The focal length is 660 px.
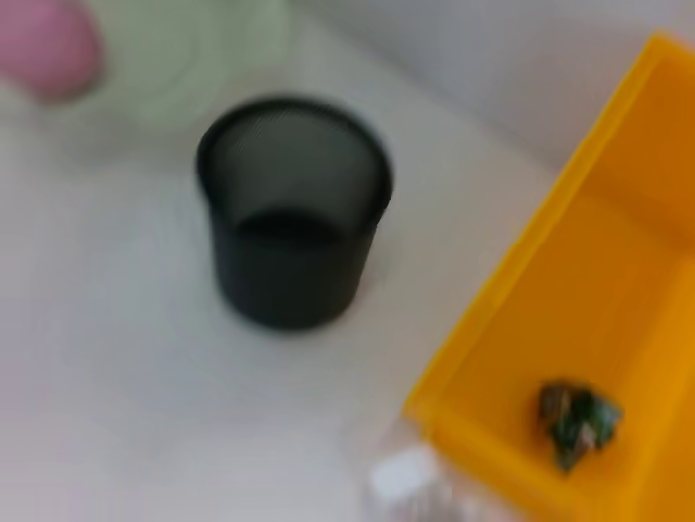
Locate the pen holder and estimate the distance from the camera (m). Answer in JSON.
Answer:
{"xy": [294, 207], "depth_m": 0.373}

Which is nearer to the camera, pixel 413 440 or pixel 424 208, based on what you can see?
pixel 413 440

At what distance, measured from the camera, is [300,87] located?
0.440 m

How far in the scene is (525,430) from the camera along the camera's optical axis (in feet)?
1.142

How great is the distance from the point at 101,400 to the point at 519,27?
306mm

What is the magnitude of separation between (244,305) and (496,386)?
142 millimetres

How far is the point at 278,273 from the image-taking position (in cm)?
29.0

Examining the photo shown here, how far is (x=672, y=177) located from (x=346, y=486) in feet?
0.853

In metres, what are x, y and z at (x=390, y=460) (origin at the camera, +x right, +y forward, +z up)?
(0.018, 0.330, -0.099)

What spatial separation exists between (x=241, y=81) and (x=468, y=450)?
276mm

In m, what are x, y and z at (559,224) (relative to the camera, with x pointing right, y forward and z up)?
(0.129, 0.416, 0.024)

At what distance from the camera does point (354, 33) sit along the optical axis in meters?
0.464

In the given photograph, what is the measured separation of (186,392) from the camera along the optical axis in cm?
33.3

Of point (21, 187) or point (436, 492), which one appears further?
point (21, 187)

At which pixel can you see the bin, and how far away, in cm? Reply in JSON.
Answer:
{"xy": [609, 272], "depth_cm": 40.3}

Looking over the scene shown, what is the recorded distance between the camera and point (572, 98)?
401mm

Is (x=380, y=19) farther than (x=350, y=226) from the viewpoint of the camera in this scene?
Yes

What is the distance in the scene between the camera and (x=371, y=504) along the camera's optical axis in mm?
320

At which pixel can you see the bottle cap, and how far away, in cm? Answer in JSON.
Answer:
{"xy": [402, 480], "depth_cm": 32.0}

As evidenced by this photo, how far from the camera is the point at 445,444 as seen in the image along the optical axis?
1.011 ft
